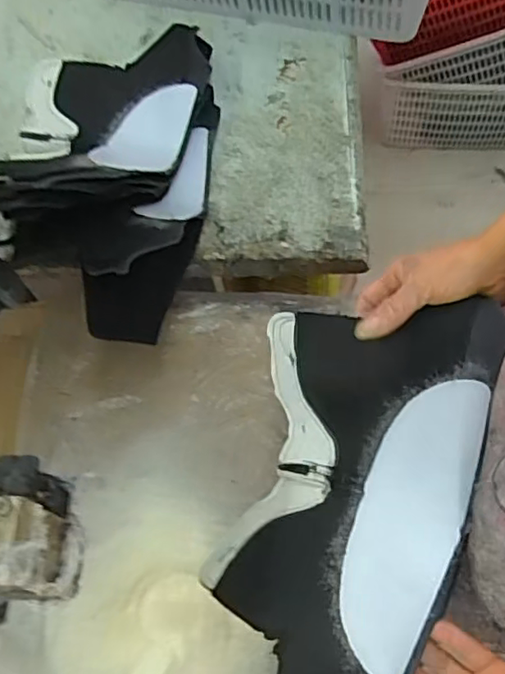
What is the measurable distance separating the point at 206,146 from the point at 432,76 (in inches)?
33.99

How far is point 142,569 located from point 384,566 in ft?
0.94

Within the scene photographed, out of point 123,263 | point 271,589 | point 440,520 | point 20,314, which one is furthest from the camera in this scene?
point 20,314

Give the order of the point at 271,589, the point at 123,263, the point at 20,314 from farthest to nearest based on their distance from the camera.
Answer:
1. the point at 20,314
2. the point at 123,263
3. the point at 271,589

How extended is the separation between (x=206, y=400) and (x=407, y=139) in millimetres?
1139

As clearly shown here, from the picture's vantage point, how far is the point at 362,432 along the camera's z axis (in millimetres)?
455

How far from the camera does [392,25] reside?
0.78m

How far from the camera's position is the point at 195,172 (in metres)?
0.72

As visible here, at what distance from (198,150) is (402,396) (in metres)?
0.44

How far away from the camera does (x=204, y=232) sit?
69.9 cm

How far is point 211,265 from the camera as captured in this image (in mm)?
690

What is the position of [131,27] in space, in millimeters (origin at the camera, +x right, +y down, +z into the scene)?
(-157, -410, 857)

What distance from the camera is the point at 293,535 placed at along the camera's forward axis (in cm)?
48.1

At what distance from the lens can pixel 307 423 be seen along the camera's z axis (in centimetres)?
50.3

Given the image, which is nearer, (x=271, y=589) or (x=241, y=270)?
(x=271, y=589)

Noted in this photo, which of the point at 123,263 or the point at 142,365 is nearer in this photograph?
the point at 123,263

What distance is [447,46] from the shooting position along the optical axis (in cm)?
130.4

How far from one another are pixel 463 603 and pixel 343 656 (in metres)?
0.18

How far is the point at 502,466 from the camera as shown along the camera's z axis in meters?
0.32

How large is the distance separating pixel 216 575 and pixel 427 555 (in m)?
0.18

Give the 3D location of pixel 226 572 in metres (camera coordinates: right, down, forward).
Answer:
(-0.020, 0.190, 0.486)

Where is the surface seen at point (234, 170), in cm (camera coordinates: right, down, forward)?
(-1.9, -19.4, 73.3)

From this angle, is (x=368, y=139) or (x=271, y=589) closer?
(x=271, y=589)
